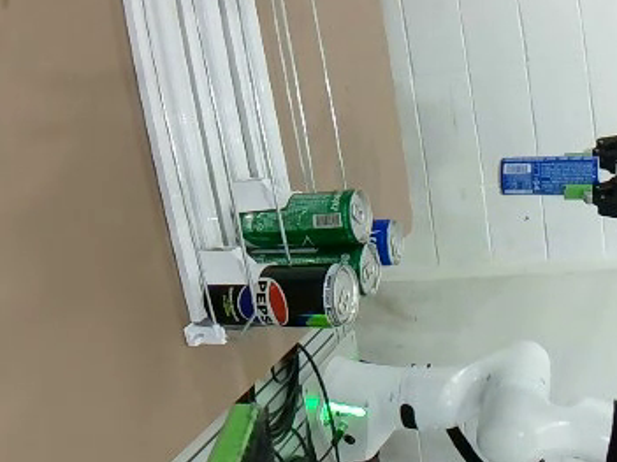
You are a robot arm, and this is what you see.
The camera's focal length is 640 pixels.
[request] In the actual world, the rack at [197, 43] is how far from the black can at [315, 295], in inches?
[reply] 10.7
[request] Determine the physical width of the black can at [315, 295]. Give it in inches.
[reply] 2.0
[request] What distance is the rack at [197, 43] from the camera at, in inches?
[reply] 23.3
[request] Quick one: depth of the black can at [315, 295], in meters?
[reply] 0.524
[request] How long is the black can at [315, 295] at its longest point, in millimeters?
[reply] 137
